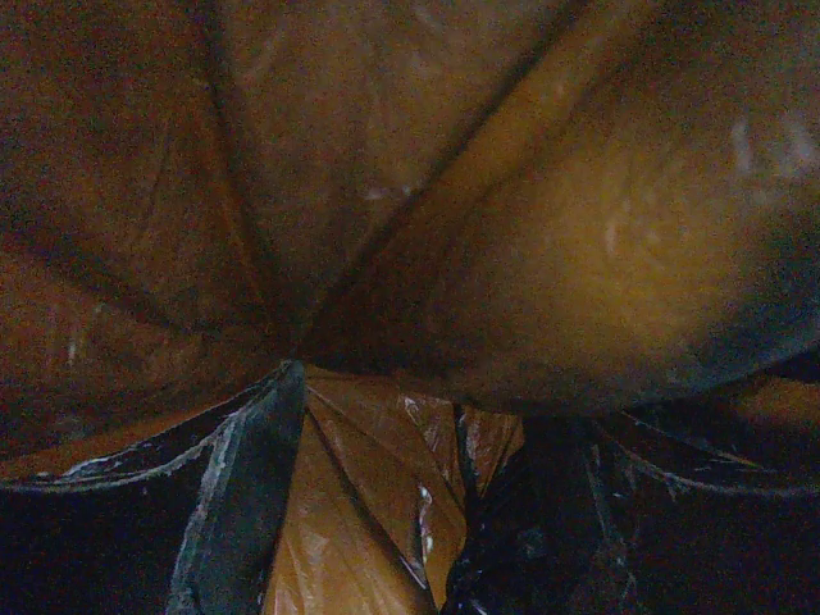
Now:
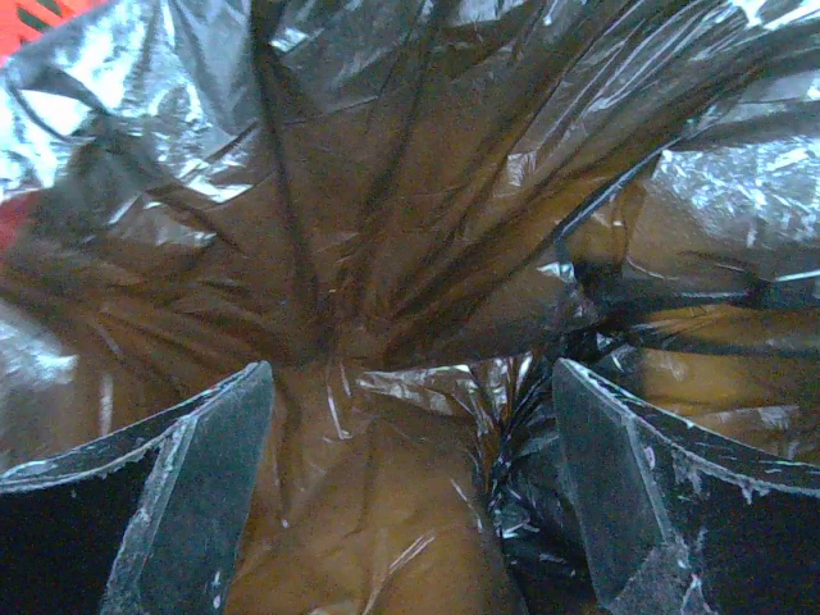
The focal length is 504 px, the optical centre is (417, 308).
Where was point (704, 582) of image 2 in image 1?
on the gripper
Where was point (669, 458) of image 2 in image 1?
on the gripper
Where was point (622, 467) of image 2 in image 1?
on the gripper
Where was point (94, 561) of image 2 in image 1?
on the gripper
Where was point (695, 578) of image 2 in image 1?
on the gripper
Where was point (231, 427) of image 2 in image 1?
on the gripper
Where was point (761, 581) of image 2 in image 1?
on the gripper
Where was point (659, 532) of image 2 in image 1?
on the gripper
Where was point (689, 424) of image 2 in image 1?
on the gripper
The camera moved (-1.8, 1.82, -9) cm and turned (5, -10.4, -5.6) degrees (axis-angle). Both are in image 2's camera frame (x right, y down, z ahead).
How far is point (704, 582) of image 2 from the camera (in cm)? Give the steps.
In image 1: it moves with the camera, so can't triangulate
Depth by eye ~ 7.2 cm
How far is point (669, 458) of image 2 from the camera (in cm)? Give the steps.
In image 1: it moves with the camera, so can't triangulate
Depth by eye ~ 8.1 cm
